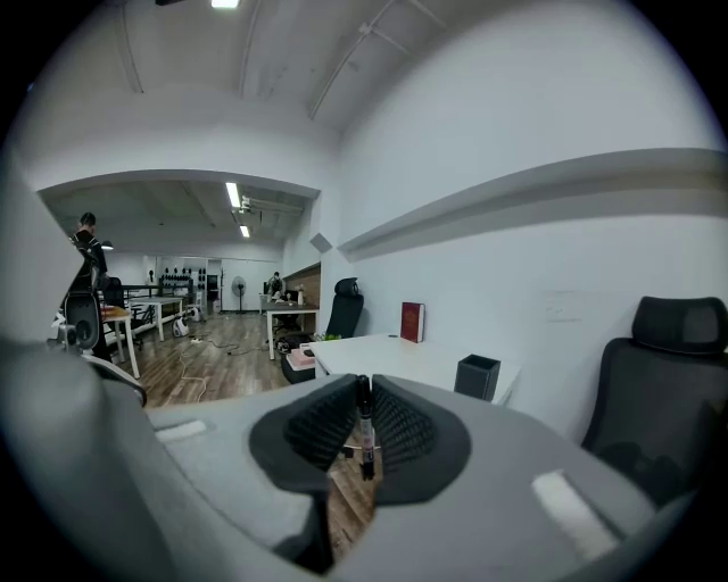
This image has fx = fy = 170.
viewer distance to point [372, 209]: 118.5 centimetres
point [311, 282] camera depth: 315.4 centimetres
range to point [245, 316]: 504.9 centimetres
proximity winner the pen holder at [479, 376] vs the white desk at [387, 355]: the pen holder
estimated depth of point [440, 186]: 70.2 centimetres
point [308, 308] depth: 258.0 centimetres
